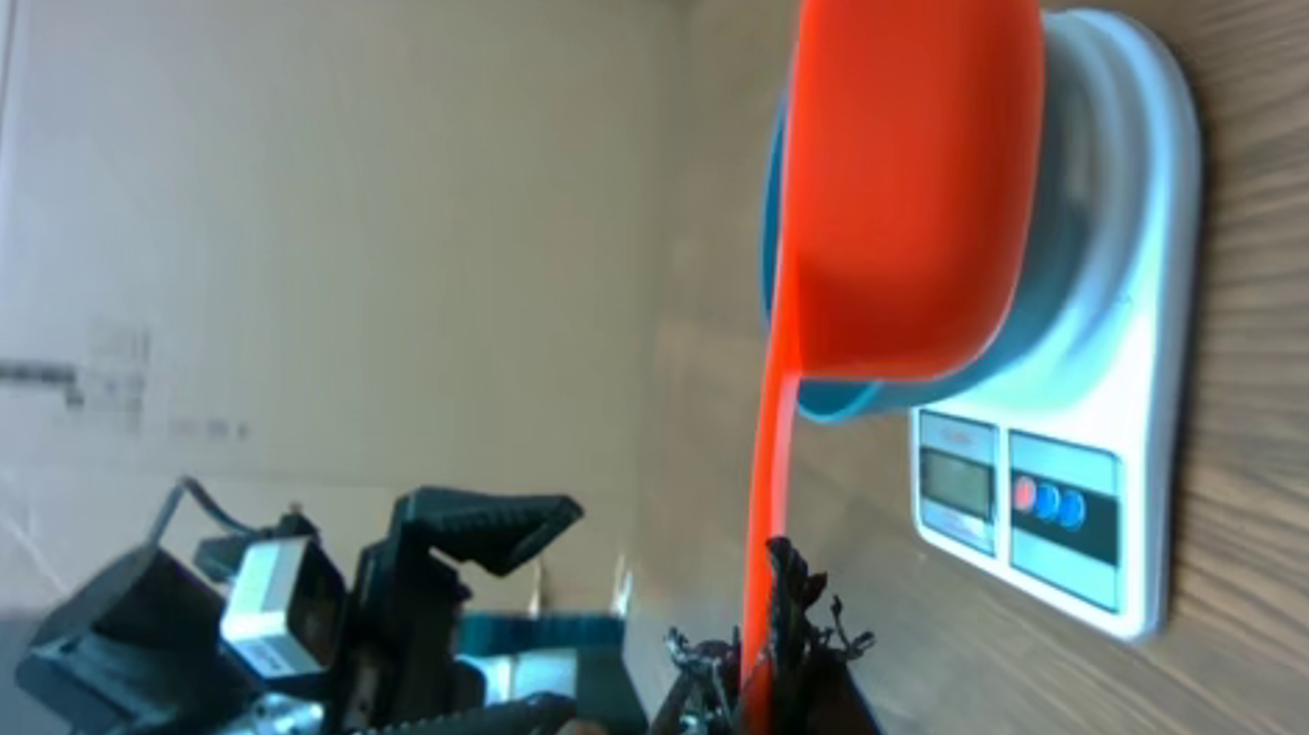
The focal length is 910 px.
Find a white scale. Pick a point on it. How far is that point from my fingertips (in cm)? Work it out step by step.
Where the fingertips would meet: pixel (790, 692), depth ≈ 9.5 cm
White scale: pixel (1043, 460), depth ≈ 33.3 cm
Forward = object depth - fingertip depth = 33.3 - 9.5 = 23.8 cm
Right of the fingertips ≈ 9.3 cm
Down from the fingertips ≈ 0.2 cm
Total distance = √(forward² + right² + down²) = √(23.8² + 9.3² + 0.2²) = 25.6 cm
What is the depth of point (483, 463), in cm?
105.3
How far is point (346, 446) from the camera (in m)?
0.996
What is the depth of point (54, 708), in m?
0.386
